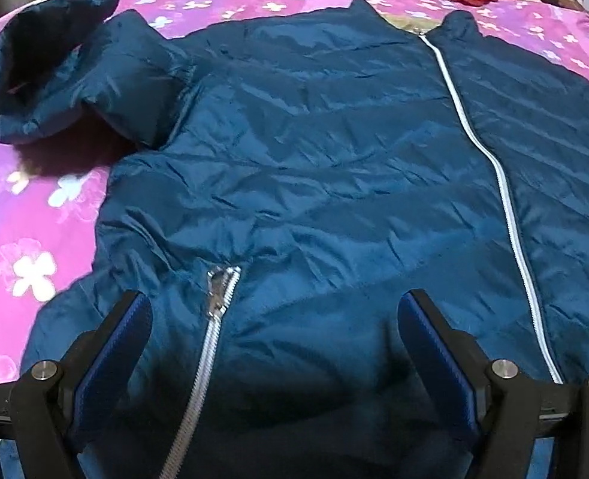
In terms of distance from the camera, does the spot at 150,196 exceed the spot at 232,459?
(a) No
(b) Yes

(b)

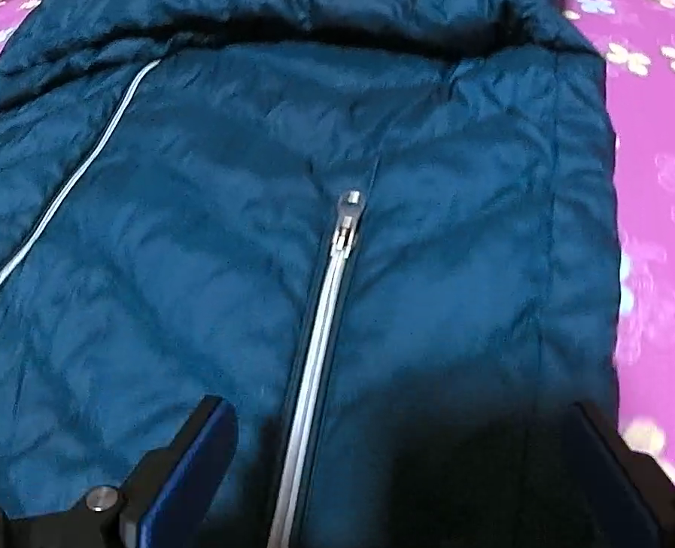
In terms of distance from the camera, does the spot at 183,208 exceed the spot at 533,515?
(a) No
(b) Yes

(b)

